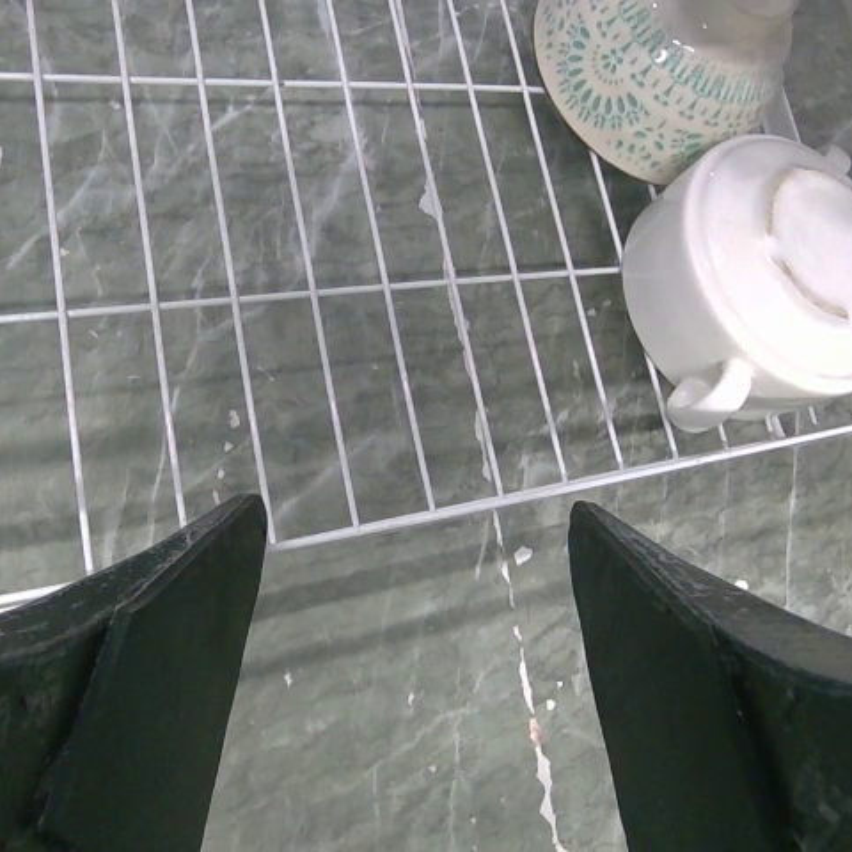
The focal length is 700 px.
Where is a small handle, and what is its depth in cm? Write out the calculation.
Pixel: (698, 407)
Edges: (669, 418), (751, 380)
Apparent span = sqrt((751 - 669)^2 + (418 - 380)^2) = 90 px
Physical span ≈ 3.1 cm
Depth = focal length * physical span / apparent span = 700 * 3.1 / 90 = 24.1 cm
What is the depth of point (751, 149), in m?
0.26
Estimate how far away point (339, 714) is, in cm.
25.2
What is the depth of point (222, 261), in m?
0.28
